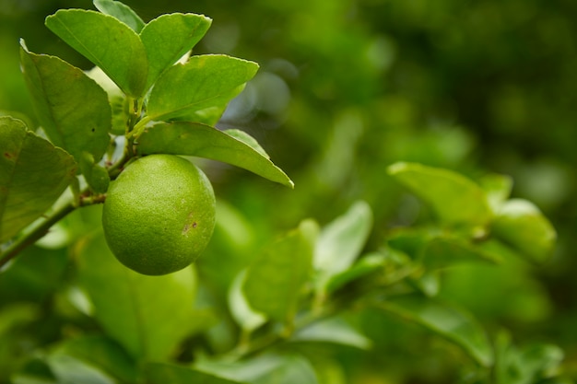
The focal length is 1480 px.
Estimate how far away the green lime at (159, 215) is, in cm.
56.0
